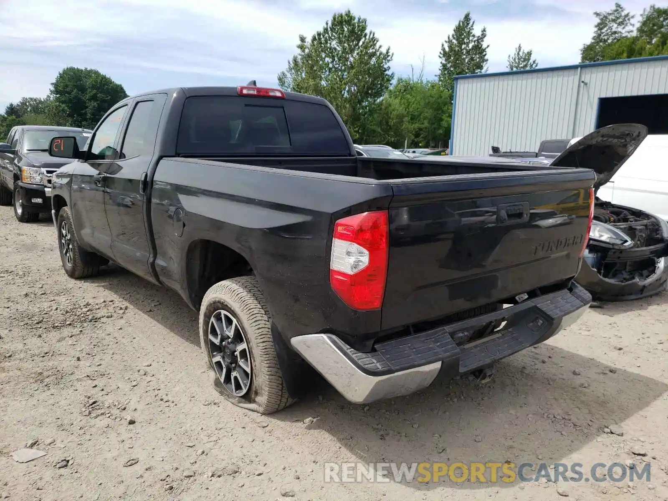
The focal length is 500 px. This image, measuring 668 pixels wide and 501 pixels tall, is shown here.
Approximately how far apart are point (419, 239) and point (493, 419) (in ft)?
4.81

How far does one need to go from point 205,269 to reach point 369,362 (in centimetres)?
165

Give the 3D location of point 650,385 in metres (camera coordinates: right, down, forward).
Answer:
(2.26, 0.96, 3.60)

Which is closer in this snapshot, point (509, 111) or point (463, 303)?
point (463, 303)

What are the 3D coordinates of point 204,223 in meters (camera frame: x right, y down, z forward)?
(-0.81, -0.17, 3.17)

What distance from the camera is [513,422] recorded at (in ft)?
10.2

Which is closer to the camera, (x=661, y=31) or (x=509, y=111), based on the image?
(x=509, y=111)

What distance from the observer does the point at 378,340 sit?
248cm

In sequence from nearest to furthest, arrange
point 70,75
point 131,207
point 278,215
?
point 278,215
point 131,207
point 70,75

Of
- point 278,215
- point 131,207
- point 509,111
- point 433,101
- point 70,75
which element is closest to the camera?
point 278,215

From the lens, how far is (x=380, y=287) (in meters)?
2.31

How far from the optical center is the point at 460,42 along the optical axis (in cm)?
6112

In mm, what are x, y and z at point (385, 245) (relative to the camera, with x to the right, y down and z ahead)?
(234, -23, 2271)

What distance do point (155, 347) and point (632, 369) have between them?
377 cm

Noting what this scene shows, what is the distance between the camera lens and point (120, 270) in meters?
6.43

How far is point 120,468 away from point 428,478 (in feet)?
5.29

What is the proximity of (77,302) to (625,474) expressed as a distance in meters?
4.96

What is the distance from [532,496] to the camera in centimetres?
246

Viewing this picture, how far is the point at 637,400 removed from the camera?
11.1 feet

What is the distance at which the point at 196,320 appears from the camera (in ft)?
15.7

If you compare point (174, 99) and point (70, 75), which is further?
point (70, 75)

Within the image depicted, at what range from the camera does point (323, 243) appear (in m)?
2.36

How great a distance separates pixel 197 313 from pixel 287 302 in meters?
2.59
